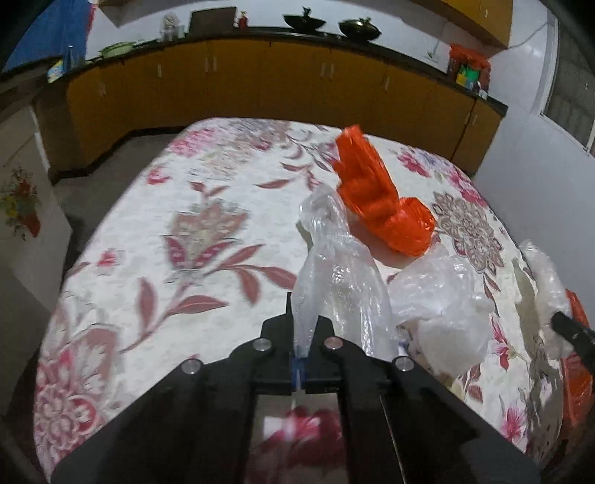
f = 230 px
Query: Quick one: the point at 245,283 nearer the lens than the flowered tablecloth at 167,223? Write 1 for yes and 0 for no.
Result: 1
Query: closer one? the point at 447,74 / the crumpled orange wrapper at 376,197
Result: crumpled orange wrapper at 376,197
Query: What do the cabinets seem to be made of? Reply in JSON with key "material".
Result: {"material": "wood"}
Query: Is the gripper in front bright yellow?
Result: No, it's black.
Query: In three-dimensional space, how far apart are the crumpled orange wrapper at 376,197 and the point at 445,284? (Unit: cm) Roughly is fine.
Result: 9
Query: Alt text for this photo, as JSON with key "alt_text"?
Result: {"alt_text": "A black gripper over a table with a floral cloth and crumpled plastic bags, in a kitchen with wooden cabinets"}
